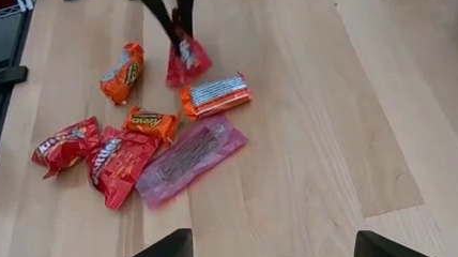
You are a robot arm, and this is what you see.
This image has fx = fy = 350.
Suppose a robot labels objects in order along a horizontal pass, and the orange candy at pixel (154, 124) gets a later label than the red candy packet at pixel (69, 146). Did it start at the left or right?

Left.

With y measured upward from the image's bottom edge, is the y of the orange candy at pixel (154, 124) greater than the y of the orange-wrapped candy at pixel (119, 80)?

No.

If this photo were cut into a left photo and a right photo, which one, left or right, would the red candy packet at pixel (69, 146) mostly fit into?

Left.

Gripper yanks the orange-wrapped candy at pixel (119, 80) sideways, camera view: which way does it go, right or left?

Right.

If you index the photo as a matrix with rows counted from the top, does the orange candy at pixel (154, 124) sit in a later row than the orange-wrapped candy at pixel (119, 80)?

Yes.

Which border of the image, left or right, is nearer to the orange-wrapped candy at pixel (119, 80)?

Left.

